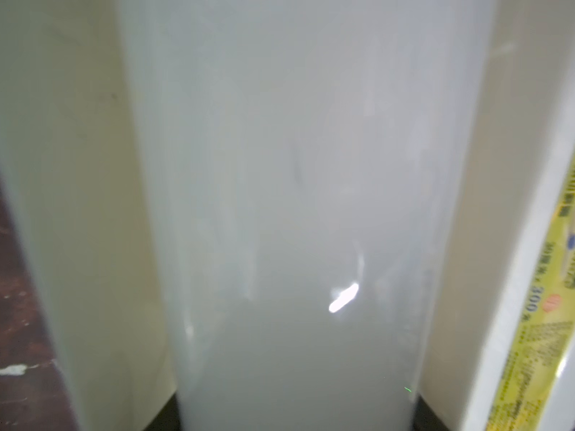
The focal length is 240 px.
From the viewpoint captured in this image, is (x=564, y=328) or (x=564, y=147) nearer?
(x=564, y=147)

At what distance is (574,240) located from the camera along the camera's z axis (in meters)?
0.086

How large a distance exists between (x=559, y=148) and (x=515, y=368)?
0.089 metres

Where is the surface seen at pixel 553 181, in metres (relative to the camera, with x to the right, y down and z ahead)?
(0.089, -0.011, 0.078)

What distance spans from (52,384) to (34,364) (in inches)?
0.52

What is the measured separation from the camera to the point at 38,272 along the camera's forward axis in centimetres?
10.8

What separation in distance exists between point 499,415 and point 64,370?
213 mm

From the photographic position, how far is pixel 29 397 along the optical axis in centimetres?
12.6

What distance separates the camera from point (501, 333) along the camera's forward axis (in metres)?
0.097

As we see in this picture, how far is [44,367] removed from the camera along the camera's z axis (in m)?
0.122

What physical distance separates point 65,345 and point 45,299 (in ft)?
0.081

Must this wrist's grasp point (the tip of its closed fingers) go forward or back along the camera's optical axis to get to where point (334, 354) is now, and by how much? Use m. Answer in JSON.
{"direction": "forward", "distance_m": 0.021}

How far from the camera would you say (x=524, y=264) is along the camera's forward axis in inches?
3.44

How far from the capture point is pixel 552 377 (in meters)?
0.108

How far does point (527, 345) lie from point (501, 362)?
0.50 inches

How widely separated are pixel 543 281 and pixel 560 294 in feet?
0.038

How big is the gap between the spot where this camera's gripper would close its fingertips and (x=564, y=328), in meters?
0.115

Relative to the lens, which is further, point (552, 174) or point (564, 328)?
point (564, 328)

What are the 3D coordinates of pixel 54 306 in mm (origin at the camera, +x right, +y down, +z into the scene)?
(-106, 39, 113)

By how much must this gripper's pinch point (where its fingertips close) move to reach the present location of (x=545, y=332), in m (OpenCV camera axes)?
(0.106, -0.004, 0.004)

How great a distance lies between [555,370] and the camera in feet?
0.350

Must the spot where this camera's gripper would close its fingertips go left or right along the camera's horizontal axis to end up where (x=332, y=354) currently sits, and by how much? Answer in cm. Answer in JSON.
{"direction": "right", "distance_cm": 2.0}

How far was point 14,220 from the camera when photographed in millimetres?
100

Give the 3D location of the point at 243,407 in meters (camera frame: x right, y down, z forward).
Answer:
(-0.012, 0.049, 0.066)
